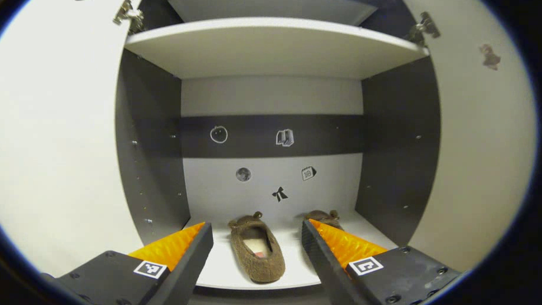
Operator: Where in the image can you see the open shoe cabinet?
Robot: column 272, row 48
